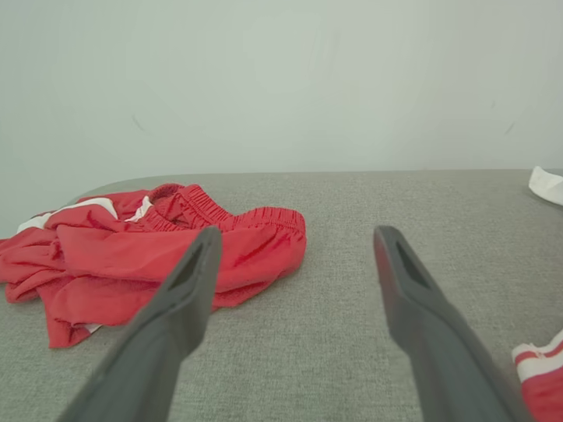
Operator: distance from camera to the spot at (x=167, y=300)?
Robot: 0.08 m
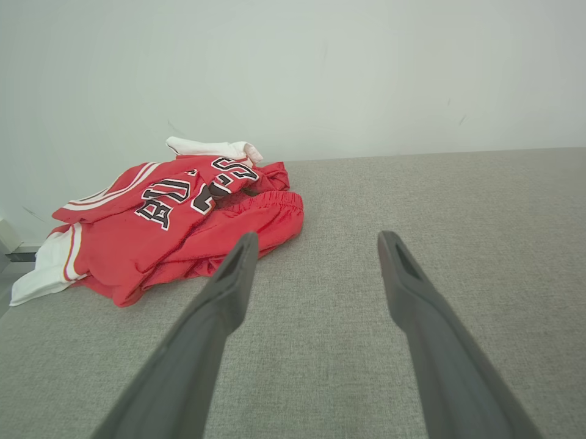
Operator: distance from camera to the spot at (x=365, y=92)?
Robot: 0.57 m
